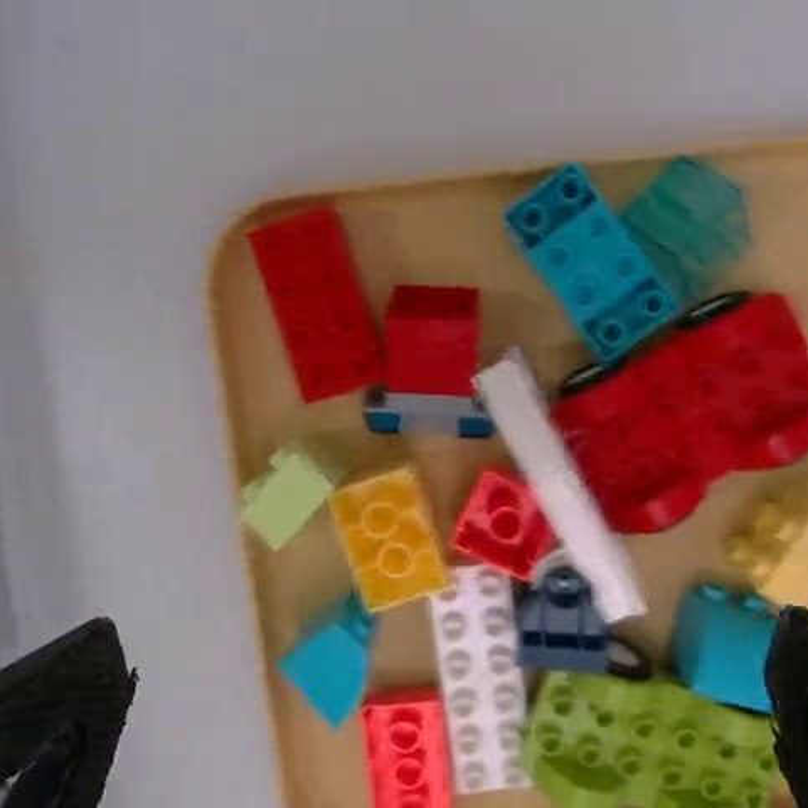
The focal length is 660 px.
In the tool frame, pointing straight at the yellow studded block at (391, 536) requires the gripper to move down.
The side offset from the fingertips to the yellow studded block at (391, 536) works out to 0.020m to the left.
